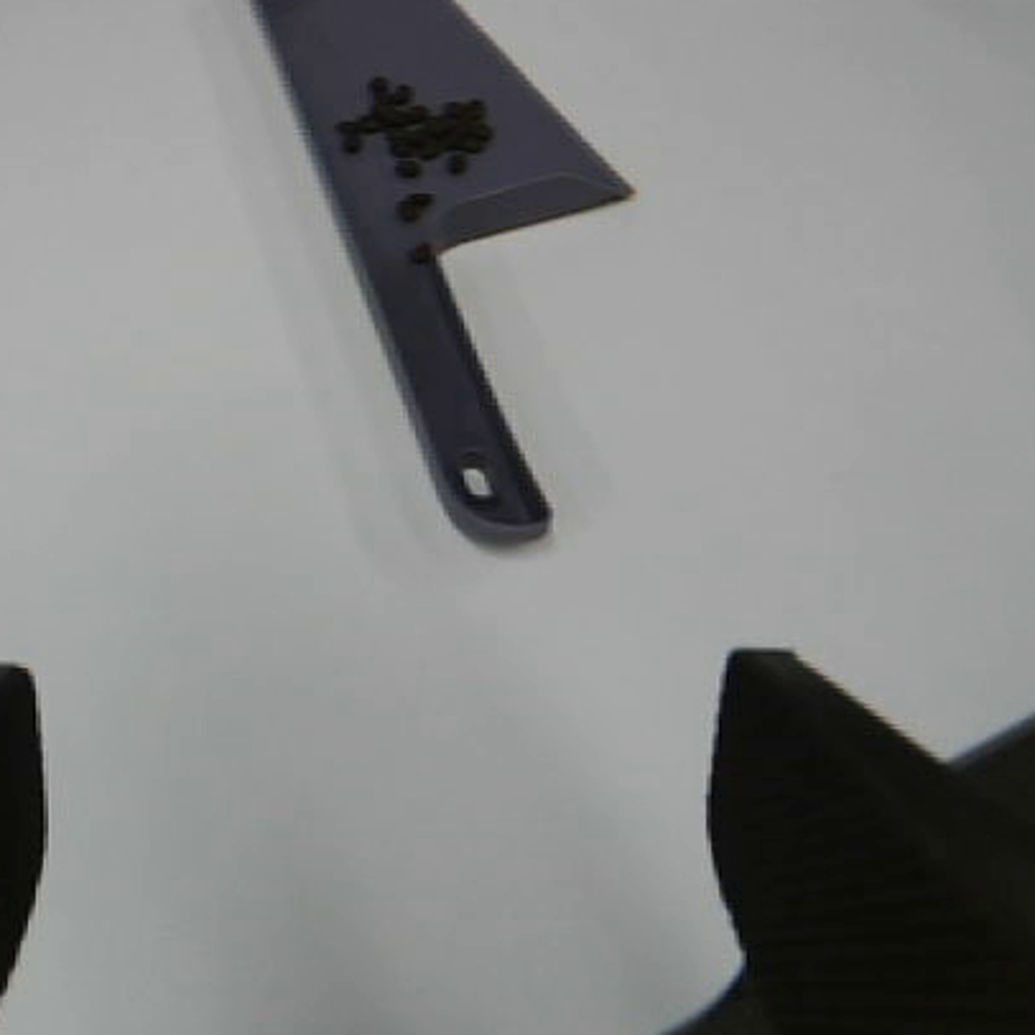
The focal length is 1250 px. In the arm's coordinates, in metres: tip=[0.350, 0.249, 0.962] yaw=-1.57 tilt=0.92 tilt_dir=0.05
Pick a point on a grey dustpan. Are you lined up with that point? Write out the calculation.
Grey dustpan: at (437, 205)
Going straight down, the gripper lands at: (405, 1032)
Error right in the image: about 0.016 m
Error up in the image: about 0.292 m
Image right, in the arm's axes = (cos(yaw), sin(yaw)) = (cos(-1.57), sin(-1.57)) = (0.001, -1.000)
Image up, in the arm's axes = (-sin(yaw), cos(yaw)) = (1.000, 0.001)
Move = error right * image right + error up * image up = 0.016 * (0.001, -1.000) + 0.292 * (1.000, 0.001) = (0.292, -0.016) m
Goal = tip + move = (0.350, 0.249) + (0.292, -0.016) = (0.642, 0.233) m
Distance to move = sqrt(0.292^2 + (-0.016)^2) = 0.292 m
Lined up (within 0.02 m)? 0.292 >= 0.02, so no
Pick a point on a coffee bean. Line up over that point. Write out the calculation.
Coffee bean: at (421, 128)
Going straight down, the gripper lands at: (405, 1032)
Error right in the image: about 0.010 m
Error up in the image: about 0.330 m
Image right, in the arm's axes = (cos(yaw), sin(yaw)) = (cos(-1.57), sin(-1.57)) = (0.001, -1.000)
Image up, in the arm's axes = (-sin(yaw), cos(yaw)) = (1.000, 0.001)
Move = error right * image right + error up * image up = 0.010 * (0.001, -1.000) + 0.330 * (1.000, 0.001) = (0.330, -0.010) m
Goal = tip + move = (0.350, 0.249) + (0.330, -0.010) = (0.680, 0.239) m
Distance to move = sqrt(0.330^2 + (-0.010)^2) = 0.330 m
Lined up to begin with (within 0.02 m)? 0.330 >= 0.02, so no
